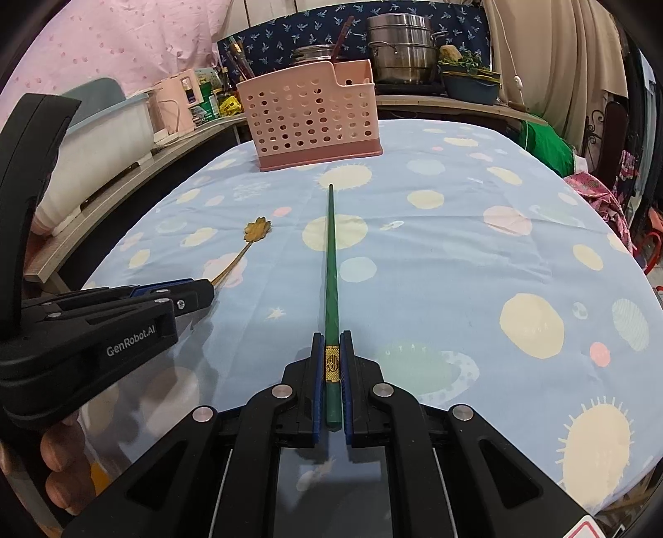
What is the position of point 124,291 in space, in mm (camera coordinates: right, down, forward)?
(-132, 8, 122)

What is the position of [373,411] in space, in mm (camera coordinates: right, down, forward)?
(12, 40, 69)

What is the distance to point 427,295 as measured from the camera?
146 mm

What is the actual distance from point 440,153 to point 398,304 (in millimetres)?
275

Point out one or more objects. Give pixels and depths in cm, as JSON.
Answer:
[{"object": "pink perforated utensil caddy", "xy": [310, 116], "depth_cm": 29.3}, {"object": "green chopstick", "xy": [331, 257], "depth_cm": 17.6}]

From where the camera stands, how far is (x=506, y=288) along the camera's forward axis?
0.136 meters

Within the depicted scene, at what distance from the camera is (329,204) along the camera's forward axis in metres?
0.235

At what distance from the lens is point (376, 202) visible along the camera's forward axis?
0.229m

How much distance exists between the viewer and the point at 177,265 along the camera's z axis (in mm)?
215

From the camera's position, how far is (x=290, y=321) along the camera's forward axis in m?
0.149

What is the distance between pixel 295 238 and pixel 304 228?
0.016m

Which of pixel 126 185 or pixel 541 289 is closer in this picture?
pixel 541 289

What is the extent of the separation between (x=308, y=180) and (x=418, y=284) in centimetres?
20.2

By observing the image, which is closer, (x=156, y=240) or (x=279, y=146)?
(x=156, y=240)

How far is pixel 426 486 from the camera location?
0.039 m

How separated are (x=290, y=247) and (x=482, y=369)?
0.524 feet

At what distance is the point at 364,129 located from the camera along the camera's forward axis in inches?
12.08

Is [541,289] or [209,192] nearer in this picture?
[541,289]
